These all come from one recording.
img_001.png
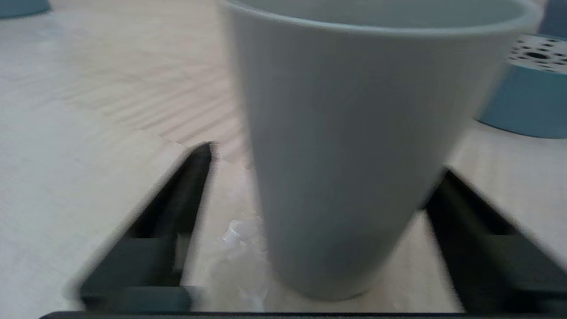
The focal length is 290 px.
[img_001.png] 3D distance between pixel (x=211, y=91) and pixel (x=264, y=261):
8.5 in
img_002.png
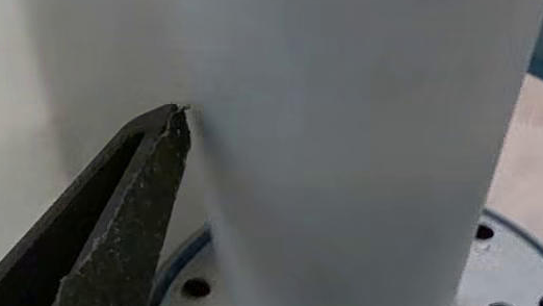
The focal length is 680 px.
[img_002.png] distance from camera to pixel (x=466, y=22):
4.0 in
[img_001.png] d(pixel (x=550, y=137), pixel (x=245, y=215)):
10.0 in
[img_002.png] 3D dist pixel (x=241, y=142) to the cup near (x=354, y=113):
1.0 in
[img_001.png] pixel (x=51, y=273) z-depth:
5.6 in
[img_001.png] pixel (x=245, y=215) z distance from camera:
6.8 in
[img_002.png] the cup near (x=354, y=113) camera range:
4.3 in
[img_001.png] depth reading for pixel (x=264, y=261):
5.8 in
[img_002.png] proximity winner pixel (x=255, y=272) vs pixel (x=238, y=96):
pixel (x=238, y=96)
